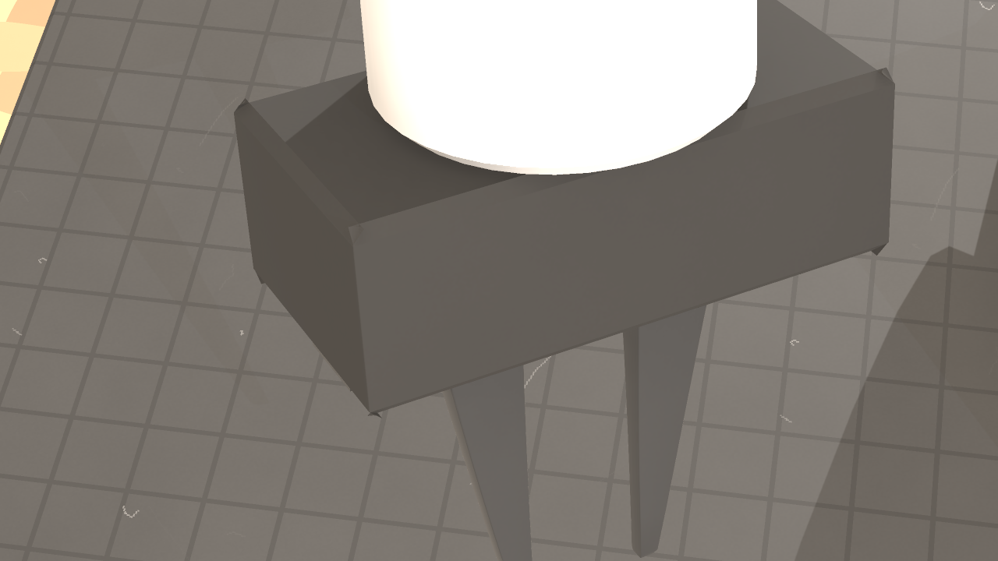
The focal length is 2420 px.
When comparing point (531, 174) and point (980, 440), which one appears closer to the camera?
point (531, 174)

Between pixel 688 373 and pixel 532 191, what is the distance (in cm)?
8.1

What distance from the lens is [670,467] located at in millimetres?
475

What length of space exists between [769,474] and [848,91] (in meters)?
0.194

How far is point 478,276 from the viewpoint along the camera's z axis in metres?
0.399

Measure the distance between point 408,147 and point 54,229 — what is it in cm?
26.6

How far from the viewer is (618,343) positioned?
2.038 ft

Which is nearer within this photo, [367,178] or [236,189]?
[367,178]

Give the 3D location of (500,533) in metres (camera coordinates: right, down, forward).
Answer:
(0.000, 0.048, 0.462)

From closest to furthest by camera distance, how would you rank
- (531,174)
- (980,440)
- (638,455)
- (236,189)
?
(531,174) → (638,455) → (980,440) → (236,189)

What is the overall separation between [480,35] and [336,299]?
52 mm

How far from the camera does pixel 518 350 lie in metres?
0.411

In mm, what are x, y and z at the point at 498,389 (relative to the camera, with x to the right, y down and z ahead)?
(0, 20, 444)

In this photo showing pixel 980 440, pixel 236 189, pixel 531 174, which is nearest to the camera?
pixel 531 174

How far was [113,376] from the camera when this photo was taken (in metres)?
0.621

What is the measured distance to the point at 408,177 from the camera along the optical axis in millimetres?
398

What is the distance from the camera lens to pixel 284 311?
631 mm

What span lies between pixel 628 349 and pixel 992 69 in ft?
0.832

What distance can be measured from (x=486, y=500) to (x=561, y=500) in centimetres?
13.8

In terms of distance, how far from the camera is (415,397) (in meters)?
0.405

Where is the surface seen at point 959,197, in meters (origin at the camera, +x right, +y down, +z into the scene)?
(0.123, -0.022, 0.647)

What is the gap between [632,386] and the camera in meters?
0.462
